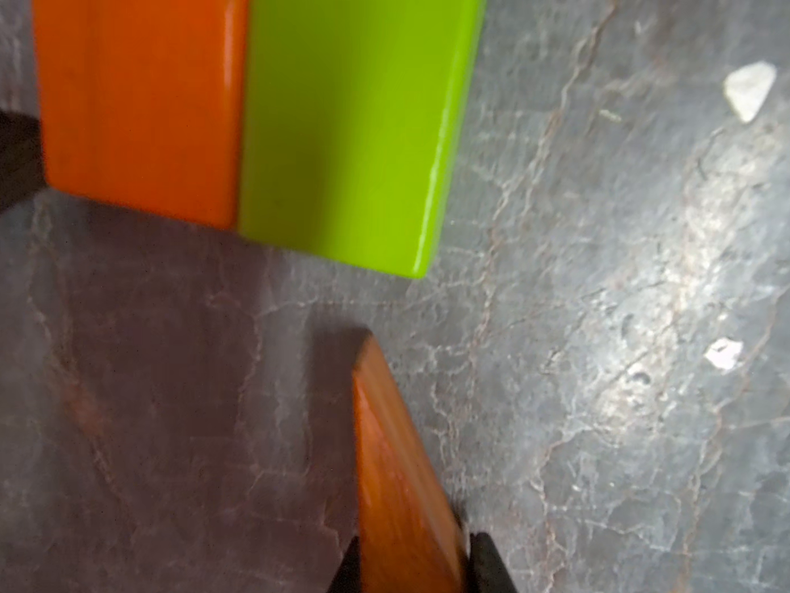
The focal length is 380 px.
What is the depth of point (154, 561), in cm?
11.9
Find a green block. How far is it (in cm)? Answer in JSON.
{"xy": [357, 69], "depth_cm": 5.0}
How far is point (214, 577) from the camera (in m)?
0.118
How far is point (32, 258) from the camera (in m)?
0.095
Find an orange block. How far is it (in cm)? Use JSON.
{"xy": [141, 65], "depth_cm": 5.2}
